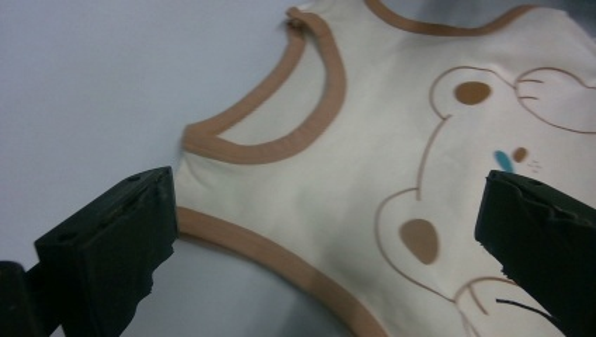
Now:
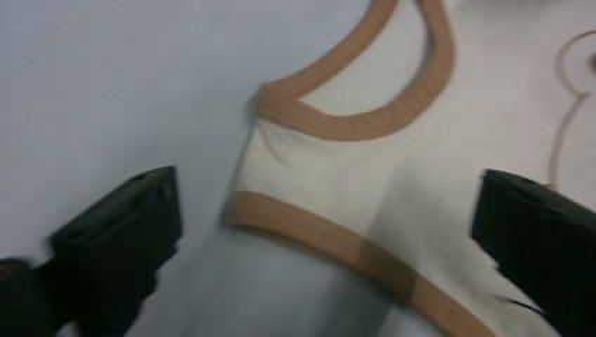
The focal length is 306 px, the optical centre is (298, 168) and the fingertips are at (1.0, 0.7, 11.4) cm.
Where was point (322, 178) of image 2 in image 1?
[233, 194]
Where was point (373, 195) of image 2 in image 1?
[273, 204]
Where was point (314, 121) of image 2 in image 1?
[228, 151]
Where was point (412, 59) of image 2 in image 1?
[313, 98]
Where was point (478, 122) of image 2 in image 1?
[362, 143]
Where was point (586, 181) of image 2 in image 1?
[445, 184]
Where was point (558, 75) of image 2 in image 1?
[430, 102]
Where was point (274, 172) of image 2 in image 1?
[196, 190]
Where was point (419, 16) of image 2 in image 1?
[322, 64]
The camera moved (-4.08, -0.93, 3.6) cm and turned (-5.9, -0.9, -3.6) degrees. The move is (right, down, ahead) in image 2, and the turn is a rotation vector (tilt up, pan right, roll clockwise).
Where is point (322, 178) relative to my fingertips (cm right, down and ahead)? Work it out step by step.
In image 1: (233, 194)
Lens distortion: small
Without the rotation = (233, 194) rotated by (5.9, 0.9, 3.6) degrees = (238, 158)
Parallax in x = 238 − 322 = -84 px
Pixels from centre = 238 − 298 = -60 px
Depth = (focal length × move right − pixels from centre × move ahead) / parallax = (306 × (-4.08) − (-60) × 3.6) / (-84) = (-1248.48 − (-216)) / (-84) = -1032.48 / (-84) = 12.3 cm
Right of the camera = (x − centre x) × depth / focal length = (322 − 298) × 12.3 / 306 = 1.0 cm
Down from the camera = (y − centre y) × depth / focal length = (178 − 168) × 12.3 / 306 = 0.4 cm
From the fingertips = (right, down, depth) − fingertips = (1.0, 0.4, 12.3) − (1.0, 0.7, 11.4) = (0.0, -0.3, 0.9) cm
Between the fingers? maybe
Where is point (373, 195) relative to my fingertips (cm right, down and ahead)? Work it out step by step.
In image 1: (273, 204)
Lens distortion: small
Without the rotation = (273, 204) rotated by (5.9, 0.9, 3.6) degrees = (277, 171)
Parallax in x = 277 − 373 = -96 px
Pixels from centre = 277 − 298 = -21 px
Depth = (focal length × move right − pixels from centre × move ahead) / parallax = (306 × (-4.08) − (-21) × 3.6) / (-96) = (-1248.48 − (-75.6)) / (-96) = -1172.88 / (-96) = 12.2 cm
Right of the camera = (x − centre x) × depth / focal length = (373 − 298) × 12.2 / 306 = 3.0 cm
Down from the camera = (y − centre y) × depth / focal length = (195 − 168) × 12.2 / 306 = 1.1 cm
From the fingertips = (right, down, depth) − fingertips = (3.0, 1.1, 12.2) − (1.0, 0.7, 11.4) = (2.0, 0.4, 0.8) cm
Between the fingers? maybe
